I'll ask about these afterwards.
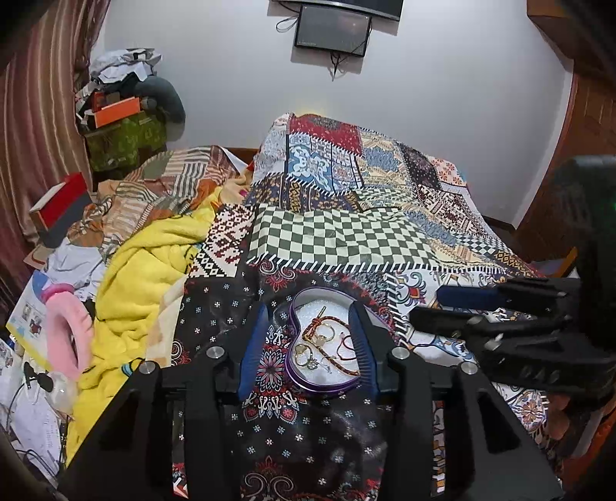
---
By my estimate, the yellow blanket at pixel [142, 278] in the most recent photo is 28.0 centimetres from the camera.
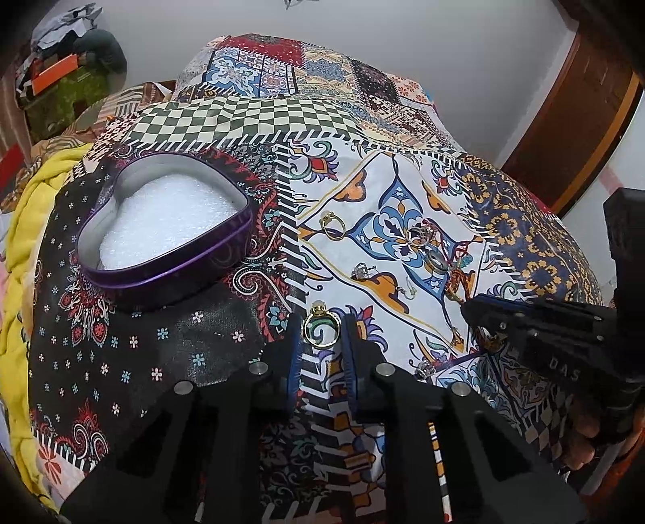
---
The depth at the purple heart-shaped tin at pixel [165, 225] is 11.5 centimetres.
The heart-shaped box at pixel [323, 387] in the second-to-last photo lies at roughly 15.6 centimetres from the camera.
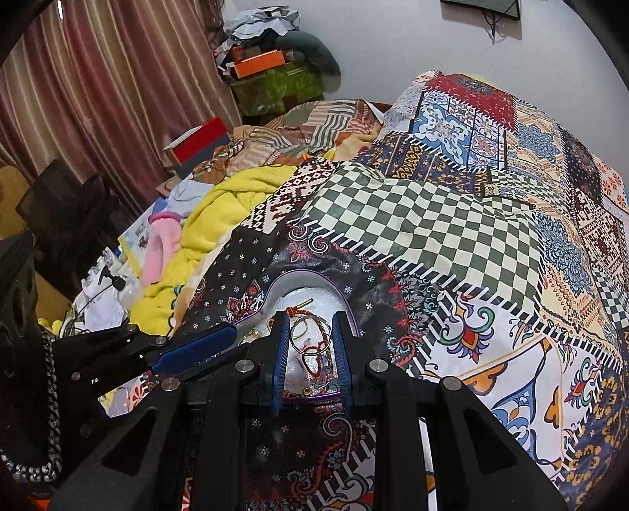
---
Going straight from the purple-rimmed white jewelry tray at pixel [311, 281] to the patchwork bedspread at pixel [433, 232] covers 12.1 centimetres.
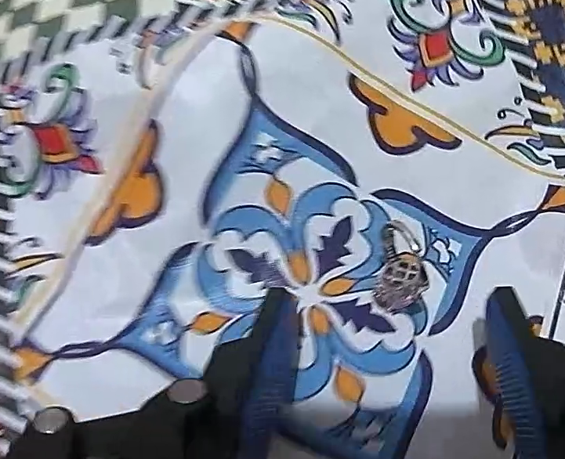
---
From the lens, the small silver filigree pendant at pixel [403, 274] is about 14.2 centimetres away.
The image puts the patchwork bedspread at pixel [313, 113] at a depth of 14.9 centimetres.
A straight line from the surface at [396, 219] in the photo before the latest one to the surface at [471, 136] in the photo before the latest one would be 36.3 centimetres long.
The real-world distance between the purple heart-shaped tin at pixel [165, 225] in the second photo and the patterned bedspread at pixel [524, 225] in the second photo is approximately 31.7 centimetres.
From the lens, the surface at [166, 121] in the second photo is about 18.6 centimetres away.
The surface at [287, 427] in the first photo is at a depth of 15.4 centimetres.
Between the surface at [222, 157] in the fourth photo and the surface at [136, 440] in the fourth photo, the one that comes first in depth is the surface at [136, 440] in the fourth photo.
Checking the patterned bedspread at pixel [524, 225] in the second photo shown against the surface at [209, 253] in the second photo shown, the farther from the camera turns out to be the patterned bedspread at pixel [524, 225] in the second photo shown.
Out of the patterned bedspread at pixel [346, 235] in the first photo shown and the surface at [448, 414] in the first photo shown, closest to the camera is the surface at [448, 414] in the first photo shown.
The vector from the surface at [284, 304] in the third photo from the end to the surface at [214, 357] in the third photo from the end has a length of 4.7 centimetres.
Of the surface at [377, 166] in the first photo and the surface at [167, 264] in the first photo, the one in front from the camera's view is the surface at [167, 264] in the first photo.
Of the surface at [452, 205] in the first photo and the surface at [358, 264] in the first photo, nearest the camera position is the surface at [358, 264] in the first photo.
